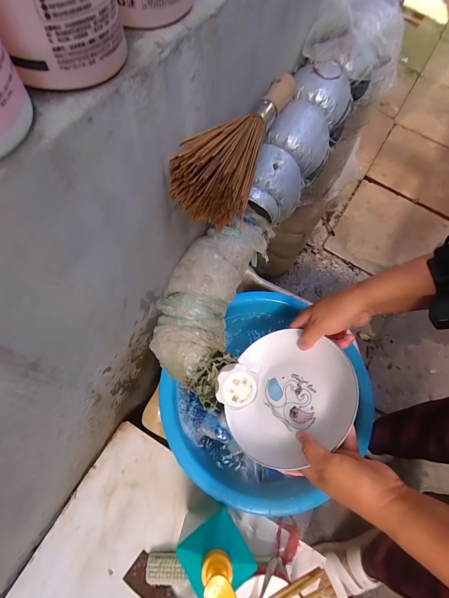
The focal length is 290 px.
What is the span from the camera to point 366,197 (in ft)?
4.76

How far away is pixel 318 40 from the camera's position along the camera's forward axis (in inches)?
15.77

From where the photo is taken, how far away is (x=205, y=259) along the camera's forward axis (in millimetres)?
316

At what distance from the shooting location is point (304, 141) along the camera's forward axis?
0.36 m

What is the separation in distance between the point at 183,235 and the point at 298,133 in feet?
0.64

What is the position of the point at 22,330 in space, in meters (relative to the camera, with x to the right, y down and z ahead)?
(-0.139, 0.022, 0.199)

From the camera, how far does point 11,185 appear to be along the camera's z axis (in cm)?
14.3

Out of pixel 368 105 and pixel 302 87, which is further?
pixel 368 105

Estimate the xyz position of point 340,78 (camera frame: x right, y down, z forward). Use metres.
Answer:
(0.161, -0.306, 0.399)

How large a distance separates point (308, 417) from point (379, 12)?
60.0 centimetres

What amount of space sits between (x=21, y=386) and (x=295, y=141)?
390 millimetres

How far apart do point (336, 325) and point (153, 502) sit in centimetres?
46.7

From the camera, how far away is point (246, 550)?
36.9 cm

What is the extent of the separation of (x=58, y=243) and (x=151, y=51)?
0.14 metres

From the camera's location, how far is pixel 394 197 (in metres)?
1.48

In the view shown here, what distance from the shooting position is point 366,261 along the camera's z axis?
1299 mm

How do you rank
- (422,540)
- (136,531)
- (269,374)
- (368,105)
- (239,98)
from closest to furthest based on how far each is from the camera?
(422,540) → (239,98) → (269,374) → (136,531) → (368,105)

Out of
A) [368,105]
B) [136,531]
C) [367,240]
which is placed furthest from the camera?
[367,240]

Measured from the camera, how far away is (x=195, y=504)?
0.54 meters

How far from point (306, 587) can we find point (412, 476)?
72.8 centimetres

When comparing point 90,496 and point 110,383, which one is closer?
point 110,383

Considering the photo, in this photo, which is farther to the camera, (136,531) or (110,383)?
(136,531)

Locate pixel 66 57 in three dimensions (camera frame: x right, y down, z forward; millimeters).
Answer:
(-81, -123, 147)
